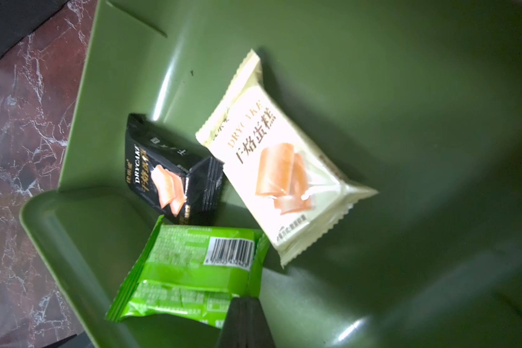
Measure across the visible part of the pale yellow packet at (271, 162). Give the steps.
True size ≈ 8.1 cm
Edge pixels: (219, 103), (329, 228)
Size in the image = sqrt((329 - 219)^2 + (228 - 103)^2) = 167 px
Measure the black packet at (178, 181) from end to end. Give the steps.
True size ≈ 7.1 cm
Edge pixels: (125, 149), (217, 204)
Size in the image = sqrt((217 - 125)^2 + (204 - 149)^2) = 107 px
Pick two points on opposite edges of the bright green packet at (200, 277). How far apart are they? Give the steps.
True size ≈ 6.7 cm
Edge pixels: (132, 268), (260, 286)
Size in the image = sqrt((260 - 132)^2 + (286 - 268)^2) = 129 px
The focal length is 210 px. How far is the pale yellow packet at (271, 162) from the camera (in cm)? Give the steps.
Depth = focal length * true size / size in the image = 210 * 8.1 / 167 = 10.2 cm
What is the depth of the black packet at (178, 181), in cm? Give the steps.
Depth = focal length * true size / size in the image = 210 * 7.1 / 107 = 13.9 cm
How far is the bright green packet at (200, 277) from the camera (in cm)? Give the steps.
Depth = focal length * true size / size in the image = 210 * 6.7 / 129 = 10.9 cm
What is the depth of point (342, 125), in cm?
9.9
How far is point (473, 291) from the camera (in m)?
0.078
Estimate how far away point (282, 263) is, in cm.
10.5
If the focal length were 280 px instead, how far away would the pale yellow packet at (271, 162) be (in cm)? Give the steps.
Depth = focal length * true size / size in the image = 280 * 8.1 / 167 = 13.6 cm
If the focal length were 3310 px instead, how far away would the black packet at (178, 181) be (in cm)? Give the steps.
Depth = focal length * true size / size in the image = 3310 * 7.1 / 107 = 219.6 cm
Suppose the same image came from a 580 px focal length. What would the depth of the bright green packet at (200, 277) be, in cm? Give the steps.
Depth = focal length * true size / size in the image = 580 * 6.7 / 129 = 30.1 cm
